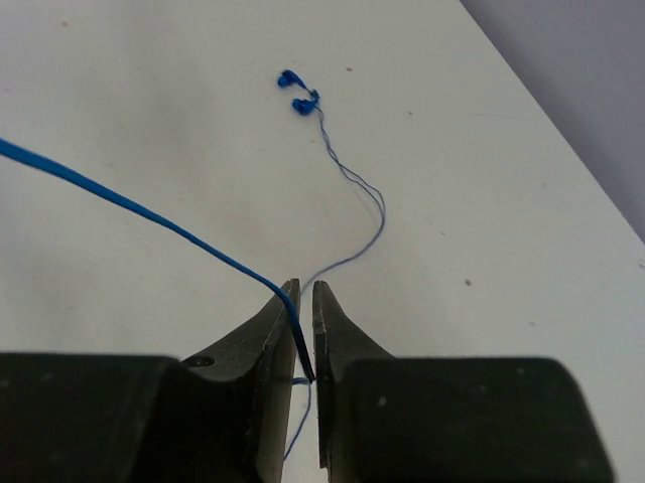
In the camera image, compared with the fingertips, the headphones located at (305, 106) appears higher.
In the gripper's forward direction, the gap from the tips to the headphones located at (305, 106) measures 31 cm.
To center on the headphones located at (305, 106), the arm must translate left.
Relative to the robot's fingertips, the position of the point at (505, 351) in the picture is lower.
